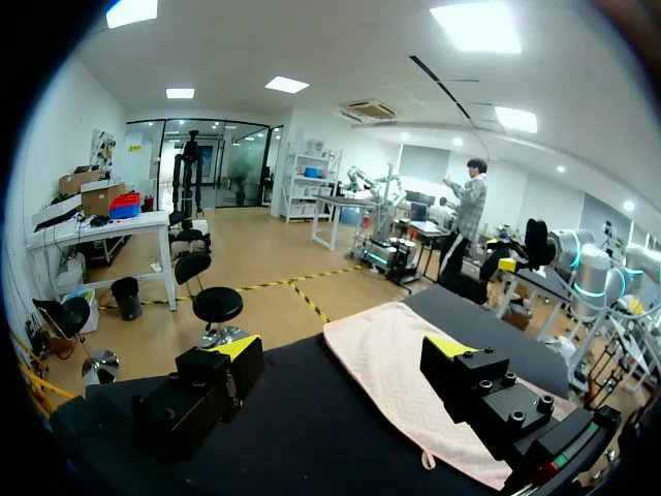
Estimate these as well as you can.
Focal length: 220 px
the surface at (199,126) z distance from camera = 10ft
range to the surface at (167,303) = 4ft
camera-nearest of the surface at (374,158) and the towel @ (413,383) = The towel @ (413,383)
